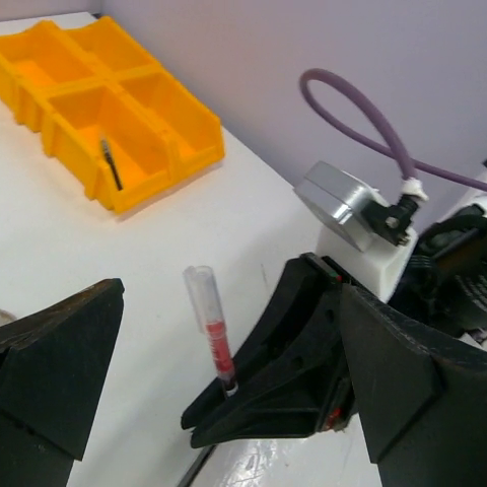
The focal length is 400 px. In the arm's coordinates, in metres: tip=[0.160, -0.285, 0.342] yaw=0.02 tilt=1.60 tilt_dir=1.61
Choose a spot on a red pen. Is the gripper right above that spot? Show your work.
Red pen: pixel (200, 278)
Where the gripper would land: (86, 469)
Offset right in the image ≈ -0.004 m
Offset up in the image ≈ 0.023 m
Image right, in the arm's axes = (cos(yaw), sin(yaw)) = (cos(0.02), sin(0.02)) = (1.000, 0.020)
Image up, in the arm's axes = (-sin(yaw), cos(yaw)) = (-0.020, 1.000)
Move = offset right × image right + offset up × image up = -0.004 × (1.000, 0.020) + 0.023 × (-0.020, 1.000) = (-0.004, 0.023) m
Target = tip + move = (0.160, -0.285) + (-0.004, 0.023) = (0.156, -0.262) m
Distance to move = √((-0.004)² + 0.023²) = 0.023 m
Lined up (within 0.02 m)? 0.023 ≥ 0.02, so no
